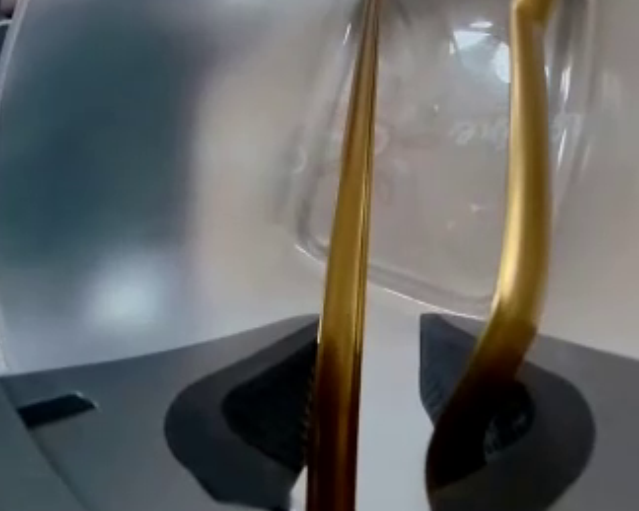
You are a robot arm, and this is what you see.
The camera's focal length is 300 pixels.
(1) Quick one: depth of the point at (399,391), in cm?
Solution: I'd estimate 27.8 centimeters.
(2) If I'm looking through this camera, how far away is the point at (300,231), in cm?
Solution: The point at (300,231) sits about 29.5 centimeters away.
(3) Compute the depth of the point at (379,52) in camera coordinates. Use cm.
Solution: 22.3 centimeters from the camera.
(4) depth from camera for the point at (551,46)
Use cm.
Solution: 16.3 centimeters or so.
(5) How far from the camera would you say the point at (484,32) is, in cm?
Solution: The point at (484,32) sits about 17.9 centimeters away.
(6) Is the point at (383,198) more distant from the camera than 14 centimeters? Return a boolean.
Solution: true
(7) what is distance of the point at (286,170) to the camera
Use cm.
Solution: Around 29.1 centimeters.
(8) What's the length of the vector from the point at (379,52) to the point at (399,391), in cm?
Solution: That's roughly 31.7 centimeters.
